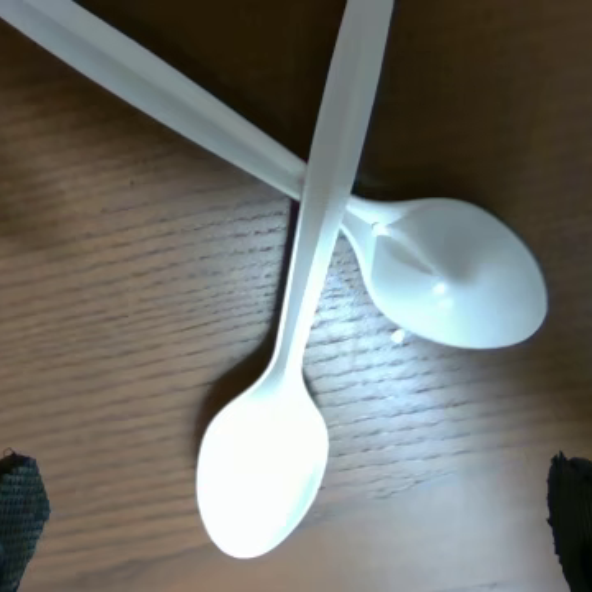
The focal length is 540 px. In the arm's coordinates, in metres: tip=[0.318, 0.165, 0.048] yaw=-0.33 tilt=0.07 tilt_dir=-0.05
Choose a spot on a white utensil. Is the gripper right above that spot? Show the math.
White utensil: at (448, 268)
Going straight down, the gripper lands at: (274, 334)
Offset right in the picture ≈ 0.046 m
Offset up in the picture ≈ 0.018 m
Picture right, in the arm's axes = (cos(yaw), sin(yaw)) = (cos(-0.33), sin(-0.33)) = (0.946, -0.324)
Picture up, in the arm's axes = (-sin(yaw), cos(yaw)) = (0.324, 0.946)
Move = offset right × picture right + offset up × picture up = 0.046 × (0.946, -0.324) + 0.018 × (0.324, 0.946) = (0.049, 0.002) m
Goal = tip + move = (0.318, 0.165) + (0.049, 0.002) = (0.367, 0.167) m
Distance to move = √(0.049² + 0.002²) = 0.049 m
Lined up (within 0.02 m)? 0.049 ≥ 0.02, so no
